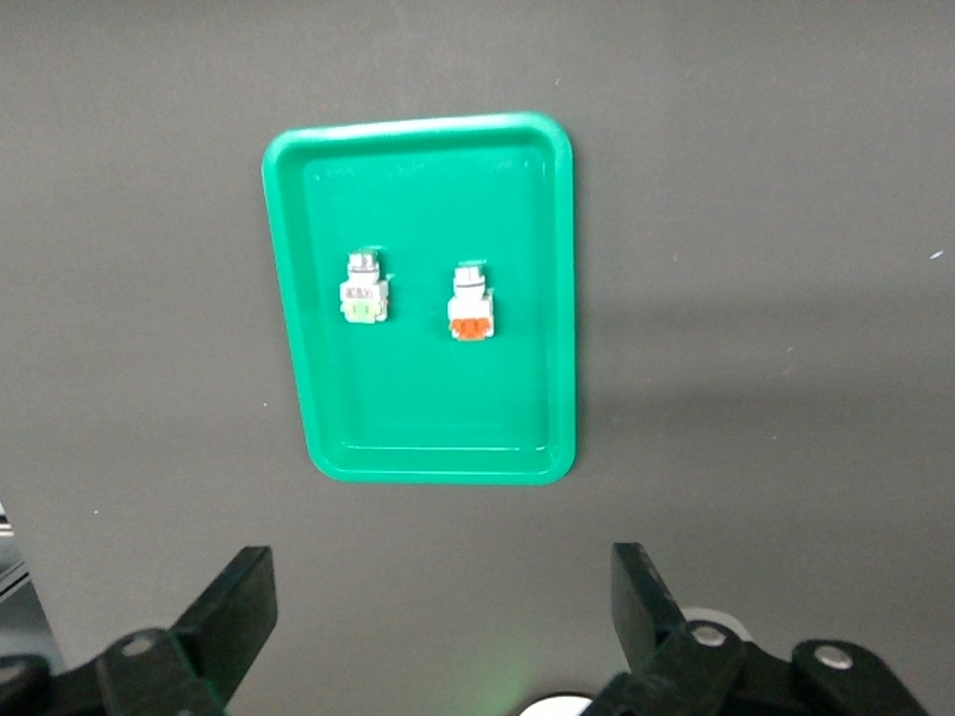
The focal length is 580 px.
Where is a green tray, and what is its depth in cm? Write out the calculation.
Position in the image: (406, 403)
Opposite edges: (417, 121), (422, 482)
Apparent size = √((422 - 417)² + (482 - 121)²) = 361 px
Actual size ≈ 33.3 cm
Distance = focal length × actual size / apparent size = 580 × 33.3 / 361 = 53.5 cm
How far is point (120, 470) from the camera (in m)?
0.65
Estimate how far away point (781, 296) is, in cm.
49.8
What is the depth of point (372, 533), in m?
0.64
